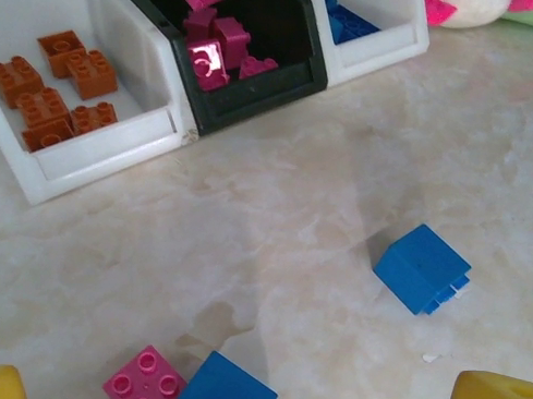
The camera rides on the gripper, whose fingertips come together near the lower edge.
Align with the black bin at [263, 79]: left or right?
right
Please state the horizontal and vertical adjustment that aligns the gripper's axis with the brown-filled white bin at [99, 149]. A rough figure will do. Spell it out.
left nine centimetres and up zero centimetres
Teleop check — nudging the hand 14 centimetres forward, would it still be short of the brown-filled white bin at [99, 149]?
yes
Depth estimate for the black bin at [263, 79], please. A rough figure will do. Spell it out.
thirty-two centimetres
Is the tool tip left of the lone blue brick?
yes
